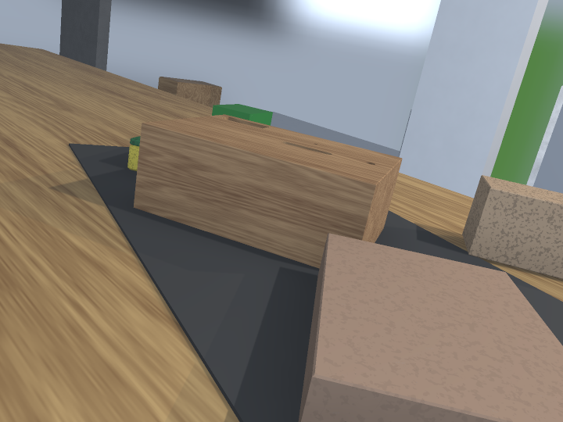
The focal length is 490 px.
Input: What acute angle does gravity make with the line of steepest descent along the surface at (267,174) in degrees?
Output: 0
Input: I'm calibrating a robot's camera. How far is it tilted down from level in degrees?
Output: 18
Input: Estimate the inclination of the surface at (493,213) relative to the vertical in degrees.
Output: 0
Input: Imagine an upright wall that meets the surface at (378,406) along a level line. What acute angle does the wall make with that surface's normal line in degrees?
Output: 90
